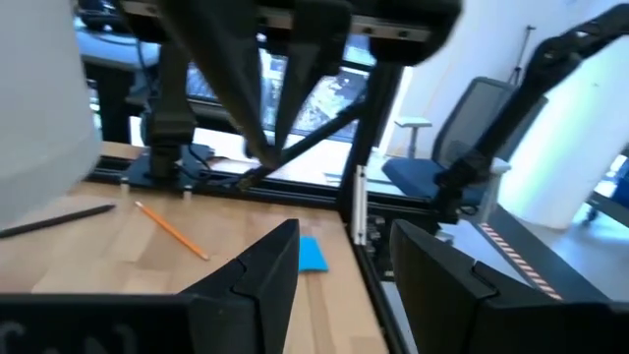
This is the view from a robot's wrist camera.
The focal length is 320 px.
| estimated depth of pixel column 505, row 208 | 283 centimeters |
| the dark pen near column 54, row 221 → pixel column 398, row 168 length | 163 centimeters |
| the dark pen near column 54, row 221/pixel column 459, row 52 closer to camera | The dark pen near column 54, row 221 |
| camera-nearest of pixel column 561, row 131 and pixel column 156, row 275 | Pixel column 156, row 275 |
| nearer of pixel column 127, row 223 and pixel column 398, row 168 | Pixel column 127, row 223 |
